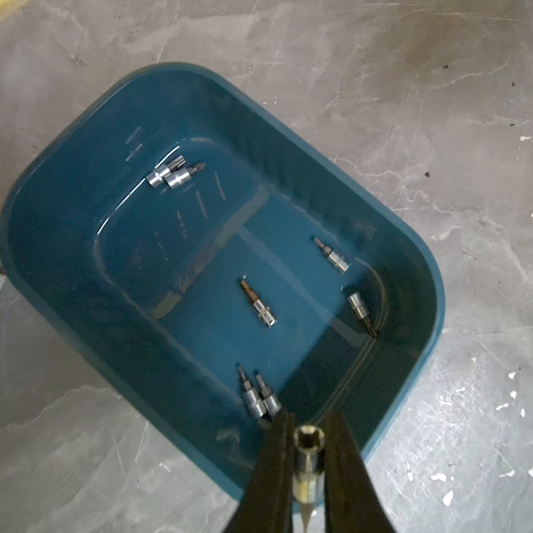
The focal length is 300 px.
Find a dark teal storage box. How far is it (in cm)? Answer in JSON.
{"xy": [125, 258], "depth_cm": 22.5}
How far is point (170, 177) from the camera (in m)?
0.23
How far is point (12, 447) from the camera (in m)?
0.20
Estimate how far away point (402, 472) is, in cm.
21.3
